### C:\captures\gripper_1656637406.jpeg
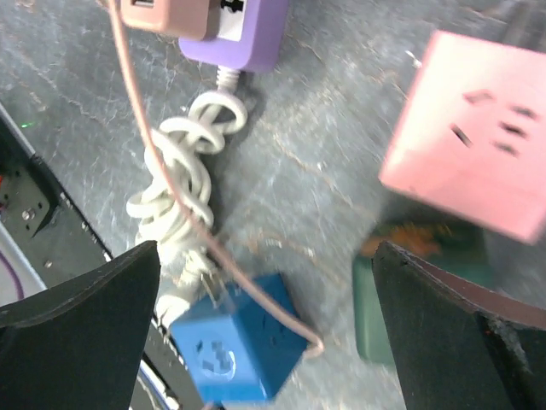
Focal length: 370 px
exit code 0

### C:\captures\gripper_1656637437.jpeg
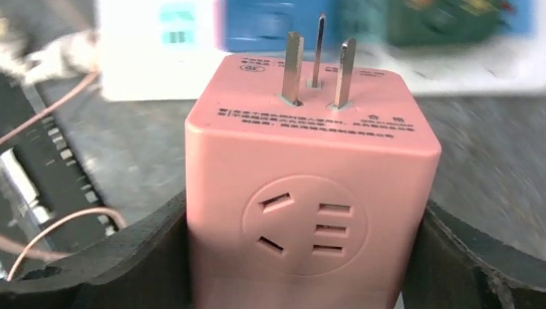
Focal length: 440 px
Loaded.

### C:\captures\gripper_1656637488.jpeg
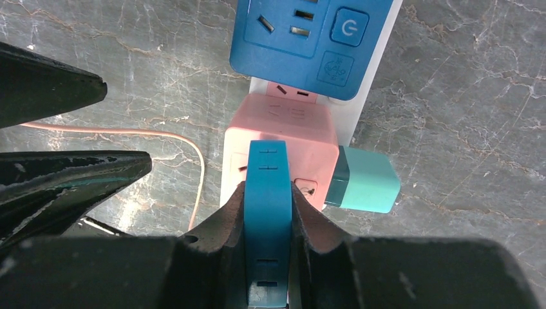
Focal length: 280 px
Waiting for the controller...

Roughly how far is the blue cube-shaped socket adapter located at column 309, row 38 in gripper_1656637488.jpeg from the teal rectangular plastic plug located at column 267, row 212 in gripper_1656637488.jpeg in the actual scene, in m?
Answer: approximately 0.072 m
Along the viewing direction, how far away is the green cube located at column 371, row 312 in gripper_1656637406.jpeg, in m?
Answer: approximately 0.169 m
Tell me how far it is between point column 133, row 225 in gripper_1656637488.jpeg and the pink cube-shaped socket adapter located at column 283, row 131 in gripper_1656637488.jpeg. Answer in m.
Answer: approximately 0.248 m
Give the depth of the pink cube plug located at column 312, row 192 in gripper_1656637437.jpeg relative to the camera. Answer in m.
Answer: approximately 0.103 m
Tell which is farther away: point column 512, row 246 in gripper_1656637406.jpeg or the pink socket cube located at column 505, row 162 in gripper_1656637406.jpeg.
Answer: point column 512, row 246 in gripper_1656637406.jpeg
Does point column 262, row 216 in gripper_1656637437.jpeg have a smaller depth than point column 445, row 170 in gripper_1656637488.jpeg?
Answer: yes
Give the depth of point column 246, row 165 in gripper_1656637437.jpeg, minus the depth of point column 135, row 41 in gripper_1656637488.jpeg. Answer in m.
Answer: -0.108 m
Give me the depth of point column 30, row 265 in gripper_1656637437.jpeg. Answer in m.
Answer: approximately 0.390 m
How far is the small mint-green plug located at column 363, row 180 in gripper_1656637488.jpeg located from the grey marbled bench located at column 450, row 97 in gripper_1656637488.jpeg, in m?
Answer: approximately 0.109 m
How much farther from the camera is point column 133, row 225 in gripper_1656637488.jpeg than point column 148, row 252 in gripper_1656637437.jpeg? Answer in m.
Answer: 0.218 m
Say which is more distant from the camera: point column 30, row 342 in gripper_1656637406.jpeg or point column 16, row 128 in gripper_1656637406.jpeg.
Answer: point column 16, row 128 in gripper_1656637406.jpeg
